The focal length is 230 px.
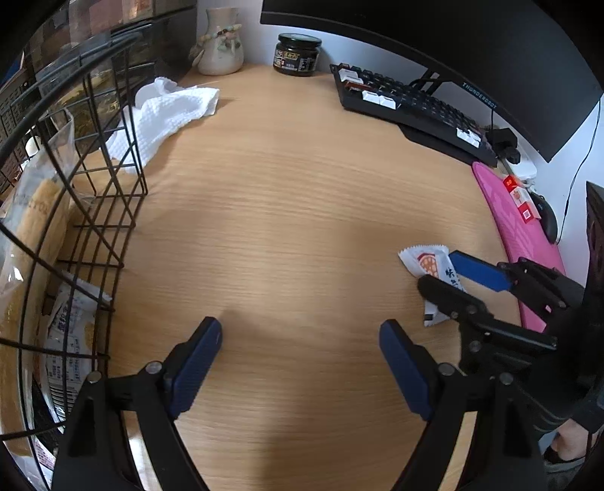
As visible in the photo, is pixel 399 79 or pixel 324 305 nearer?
pixel 324 305

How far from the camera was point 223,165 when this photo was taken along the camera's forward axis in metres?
0.169

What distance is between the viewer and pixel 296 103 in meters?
0.229

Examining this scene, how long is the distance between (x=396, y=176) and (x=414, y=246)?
0.076m

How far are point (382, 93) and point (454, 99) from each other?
218 millimetres

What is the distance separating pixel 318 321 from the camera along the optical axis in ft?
0.432

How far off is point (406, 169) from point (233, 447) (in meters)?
0.273

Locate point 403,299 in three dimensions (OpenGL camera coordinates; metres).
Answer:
(0.073, -0.029, -0.148)

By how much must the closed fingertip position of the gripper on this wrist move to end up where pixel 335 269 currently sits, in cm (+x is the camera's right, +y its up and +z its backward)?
(2.3, 2.7, -1.7)

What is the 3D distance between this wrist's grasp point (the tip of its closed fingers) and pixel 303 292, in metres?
0.015

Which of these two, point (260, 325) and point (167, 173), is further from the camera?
point (167, 173)

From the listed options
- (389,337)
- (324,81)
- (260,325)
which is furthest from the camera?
(324,81)

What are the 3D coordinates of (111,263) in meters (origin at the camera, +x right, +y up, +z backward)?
(-0.127, -0.004, -0.119)

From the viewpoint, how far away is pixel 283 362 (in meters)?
0.118

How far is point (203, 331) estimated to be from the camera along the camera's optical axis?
0.095m

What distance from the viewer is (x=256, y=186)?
0.540ft

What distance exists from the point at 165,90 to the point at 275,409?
307 millimetres

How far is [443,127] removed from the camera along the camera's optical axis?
25.1 centimetres

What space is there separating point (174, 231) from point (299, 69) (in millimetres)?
297

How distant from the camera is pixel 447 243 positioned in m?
0.180

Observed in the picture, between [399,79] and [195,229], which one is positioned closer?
[195,229]

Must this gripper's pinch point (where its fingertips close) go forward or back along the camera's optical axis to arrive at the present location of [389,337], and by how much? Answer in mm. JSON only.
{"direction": "back", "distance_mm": 31}

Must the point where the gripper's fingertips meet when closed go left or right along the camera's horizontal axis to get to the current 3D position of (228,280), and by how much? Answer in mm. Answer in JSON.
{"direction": "left", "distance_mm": 41}

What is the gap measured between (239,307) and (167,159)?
141 millimetres

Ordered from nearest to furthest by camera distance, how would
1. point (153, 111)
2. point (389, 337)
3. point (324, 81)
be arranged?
point (389, 337), point (153, 111), point (324, 81)

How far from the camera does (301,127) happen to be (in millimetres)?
207

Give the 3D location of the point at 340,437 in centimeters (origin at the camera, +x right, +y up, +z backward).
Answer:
(2.4, -10.5, -10.3)
